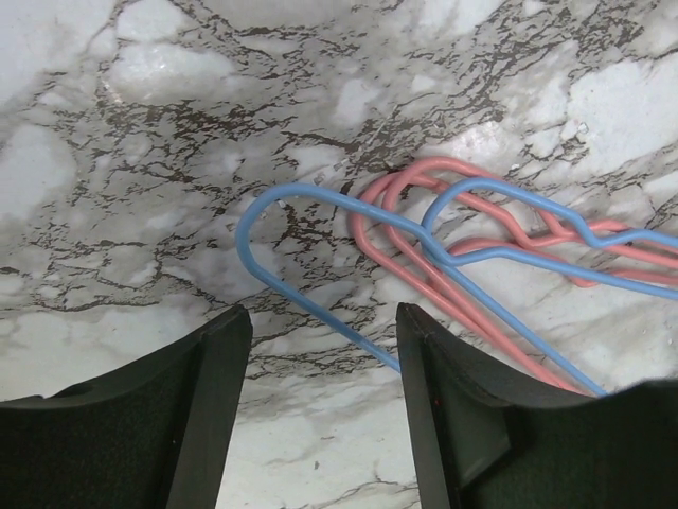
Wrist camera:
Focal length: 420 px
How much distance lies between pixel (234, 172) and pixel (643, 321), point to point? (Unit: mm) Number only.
215
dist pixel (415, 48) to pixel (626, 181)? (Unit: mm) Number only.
108
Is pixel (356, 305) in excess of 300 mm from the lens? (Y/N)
N
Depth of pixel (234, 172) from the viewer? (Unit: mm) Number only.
135
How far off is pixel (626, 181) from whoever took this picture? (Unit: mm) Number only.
170
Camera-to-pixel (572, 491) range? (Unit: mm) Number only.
44
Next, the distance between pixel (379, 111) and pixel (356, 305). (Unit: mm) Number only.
75
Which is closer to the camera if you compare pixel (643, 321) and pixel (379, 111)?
pixel (379, 111)
